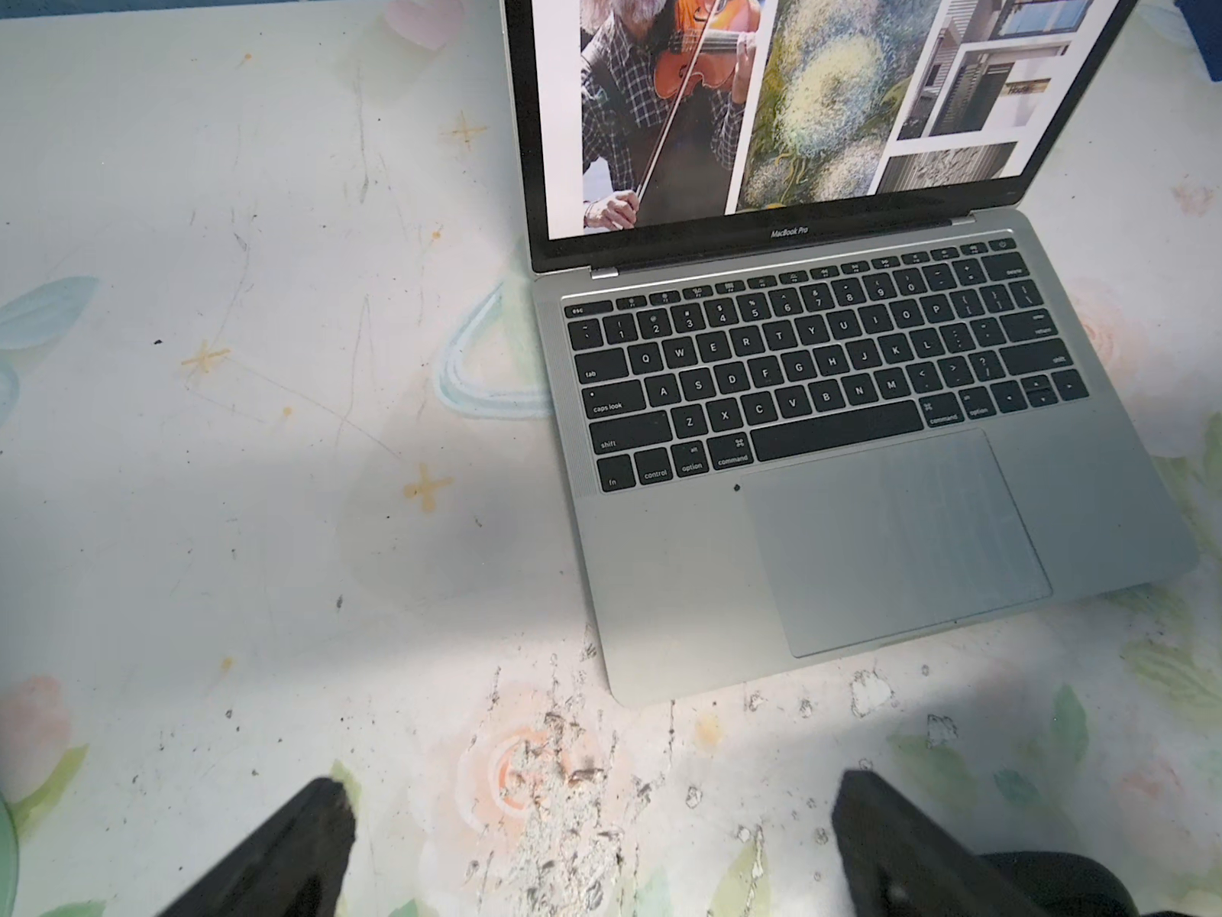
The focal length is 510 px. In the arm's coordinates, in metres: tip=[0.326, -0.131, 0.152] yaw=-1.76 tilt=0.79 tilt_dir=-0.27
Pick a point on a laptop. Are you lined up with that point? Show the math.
Laptop: at (669, 587)
Going straight down, the gripper lands at: (569, 716)
Gap right in the picture ≈ 0.046 m
Gap up in the picture ≈ 0.053 m
Picture right, in the arm's axes = (cos(yaw), sin(yaw)) = (cos(-1.76), sin(-1.76)) = (-0.188, -0.982)
Picture up, in the arm's axes = (-sin(yaw), cos(yaw)) = (0.982, -0.188)
Move = gap right × picture right + gap up × picture up = 0.046 × (-0.188, -0.982) + 0.053 × (0.982, -0.188) = (0.043, -0.055) m
Target = tip + move = (0.326, -0.131) + (0.043, -0.055) = (0.369, -0.186) m
Length of the move = √(0.043² + (-0.055)²) = 0.070 m
Lined up (within 0.02 m)? 0.070 ≥ 0.02, so no
